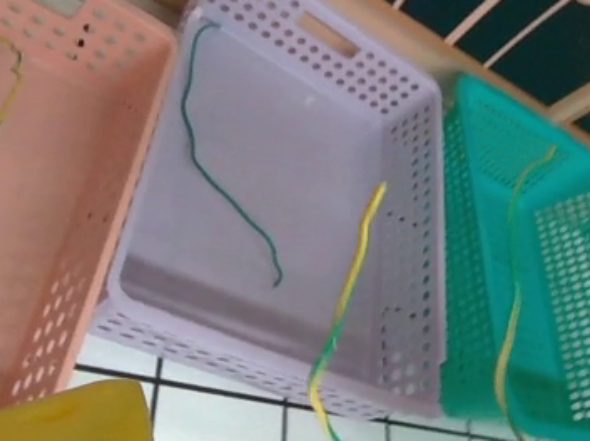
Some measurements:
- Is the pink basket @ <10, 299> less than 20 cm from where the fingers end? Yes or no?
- no
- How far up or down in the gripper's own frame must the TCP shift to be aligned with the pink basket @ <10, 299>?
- 16.5 cm down
